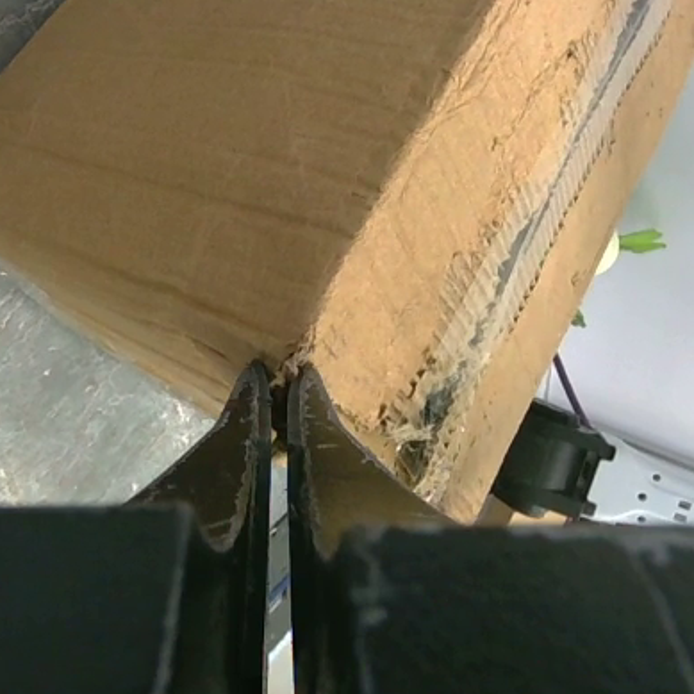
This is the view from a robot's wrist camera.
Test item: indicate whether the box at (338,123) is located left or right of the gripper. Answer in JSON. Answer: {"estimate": "right"}
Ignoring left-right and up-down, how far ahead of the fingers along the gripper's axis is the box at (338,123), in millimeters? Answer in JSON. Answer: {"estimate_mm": 49}
